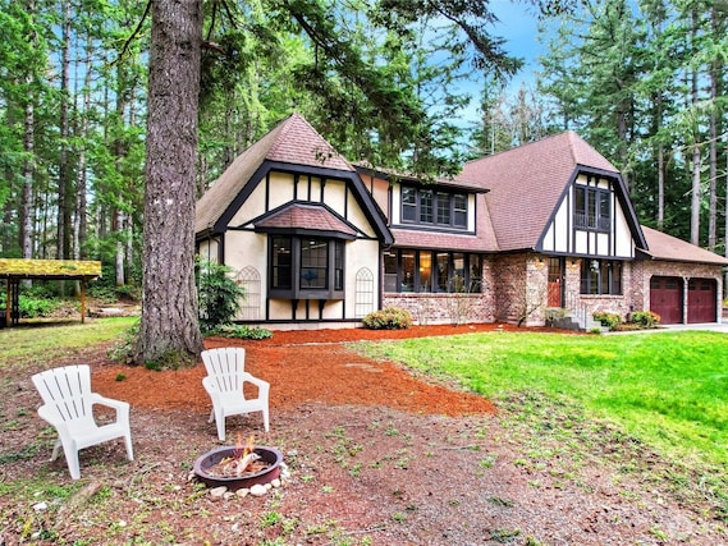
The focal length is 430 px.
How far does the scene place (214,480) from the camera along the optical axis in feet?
10.7

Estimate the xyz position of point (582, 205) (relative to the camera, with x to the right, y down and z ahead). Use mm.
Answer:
(8813, -2724, 17190)

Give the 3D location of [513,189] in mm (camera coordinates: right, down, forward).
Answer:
(6511, -3605, 18632)

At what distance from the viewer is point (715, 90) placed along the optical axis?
81.6 feet

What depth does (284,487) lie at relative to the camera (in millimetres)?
3382

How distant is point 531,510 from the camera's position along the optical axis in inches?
125

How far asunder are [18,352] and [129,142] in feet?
49.8

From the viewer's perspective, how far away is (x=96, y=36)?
18.3 m

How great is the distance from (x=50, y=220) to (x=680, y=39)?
132 ft

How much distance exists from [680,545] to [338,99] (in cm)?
856

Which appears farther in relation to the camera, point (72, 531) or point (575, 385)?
point (575, 385)

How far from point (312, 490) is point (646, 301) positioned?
19.8m

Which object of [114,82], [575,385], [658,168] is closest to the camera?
[575,385]

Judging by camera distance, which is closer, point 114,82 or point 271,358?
point 271,358

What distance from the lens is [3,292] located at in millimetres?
16024

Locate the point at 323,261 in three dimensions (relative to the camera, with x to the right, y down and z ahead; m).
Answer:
(-1.24, -0.35, 13.27)

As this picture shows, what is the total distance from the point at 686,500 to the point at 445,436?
2.07 metres

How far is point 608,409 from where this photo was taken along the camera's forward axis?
5754 millimetres

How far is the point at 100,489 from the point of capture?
3.31m

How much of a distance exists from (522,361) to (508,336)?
3799mm

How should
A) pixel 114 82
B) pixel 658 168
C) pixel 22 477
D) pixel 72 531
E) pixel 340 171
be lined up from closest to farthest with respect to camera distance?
1. pixel 72 531
2. pixel 22 477
3. pixel 340 171
4. pixel 114 82
5. pixel 658 168

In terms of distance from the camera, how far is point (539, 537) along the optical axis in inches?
111

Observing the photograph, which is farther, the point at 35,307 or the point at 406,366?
the point at 35,307
